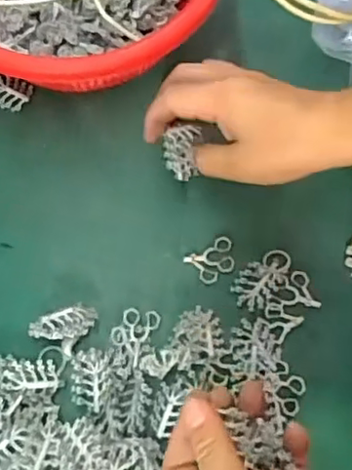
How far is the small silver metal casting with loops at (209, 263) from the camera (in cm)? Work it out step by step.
Opposite edges: (186, 264), (230, 238)
Actual span ~ 3.6 cm
Span in the image = sqrt((230 - 186)**2 + (264 - 238)**2) = 51 px
Focal length ~ 600 px
Distance from the camera = focal length * actual span / span in the image = 600 * 3.6 / 51 = 42.4 cm
